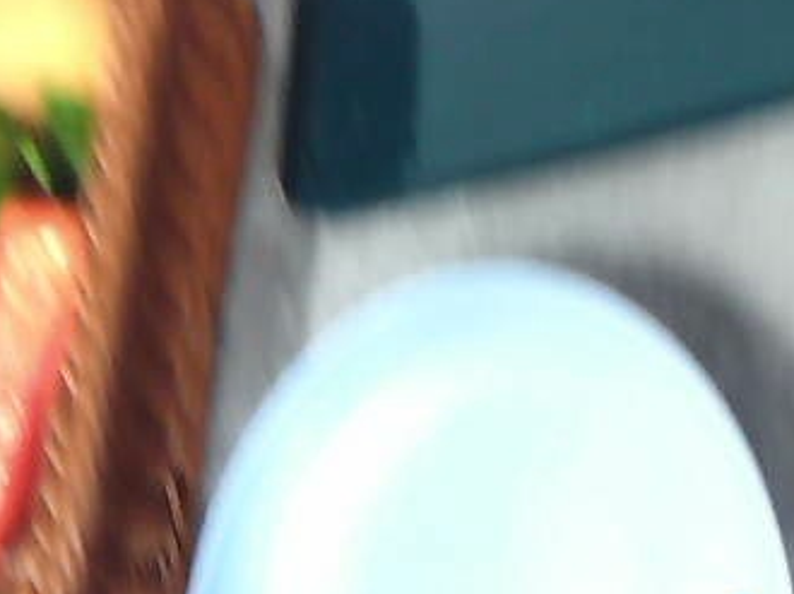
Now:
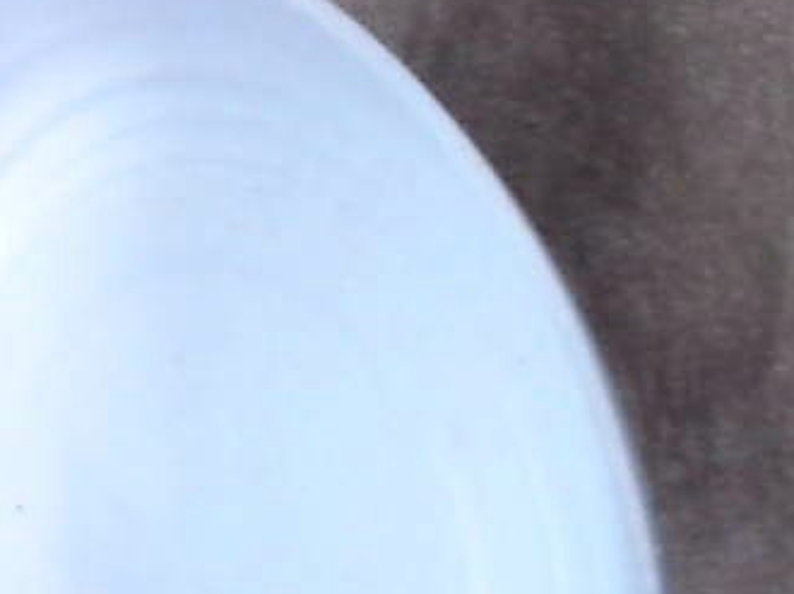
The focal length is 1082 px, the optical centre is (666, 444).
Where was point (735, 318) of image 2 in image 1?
out of view
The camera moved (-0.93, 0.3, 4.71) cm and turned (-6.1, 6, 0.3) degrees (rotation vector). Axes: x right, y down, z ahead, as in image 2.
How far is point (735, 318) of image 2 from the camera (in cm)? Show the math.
Same point in image 1: out of view, so can't triangulate
Depth ~ 21.0 cm
